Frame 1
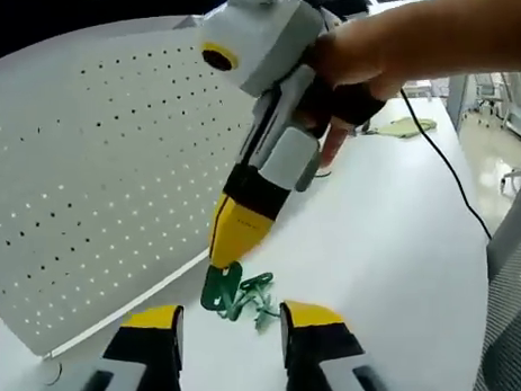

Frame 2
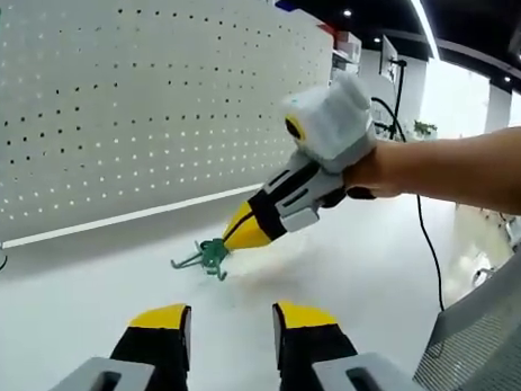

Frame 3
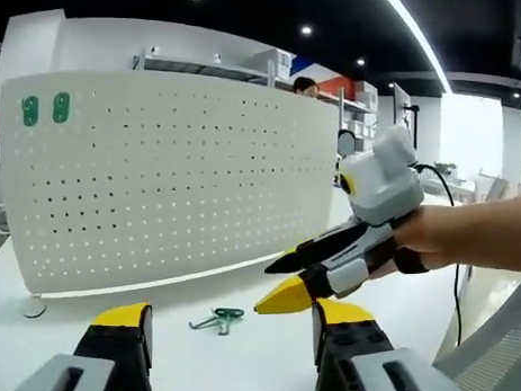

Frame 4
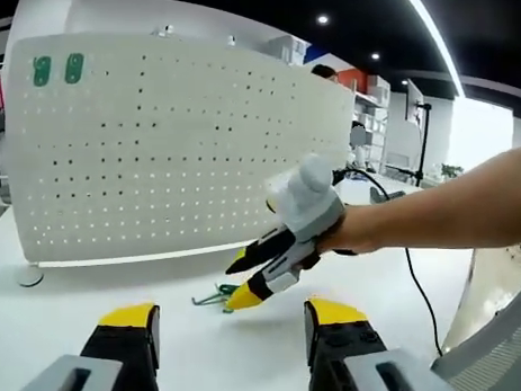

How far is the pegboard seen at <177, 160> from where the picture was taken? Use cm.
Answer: 35.2
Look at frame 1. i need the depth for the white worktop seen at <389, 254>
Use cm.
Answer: 27.7
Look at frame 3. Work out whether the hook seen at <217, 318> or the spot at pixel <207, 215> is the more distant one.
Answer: spot at pixel <207, 215>
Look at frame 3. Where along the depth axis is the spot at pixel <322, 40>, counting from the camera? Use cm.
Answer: 313.6
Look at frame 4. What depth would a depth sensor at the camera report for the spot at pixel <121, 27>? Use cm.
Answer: 182.7
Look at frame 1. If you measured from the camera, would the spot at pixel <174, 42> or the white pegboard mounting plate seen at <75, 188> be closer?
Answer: white pegboard mounting plate seen at <75, 188>
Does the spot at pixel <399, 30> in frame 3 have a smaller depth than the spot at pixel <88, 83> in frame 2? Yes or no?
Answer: No
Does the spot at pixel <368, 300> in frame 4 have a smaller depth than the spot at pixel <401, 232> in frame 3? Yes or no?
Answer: No
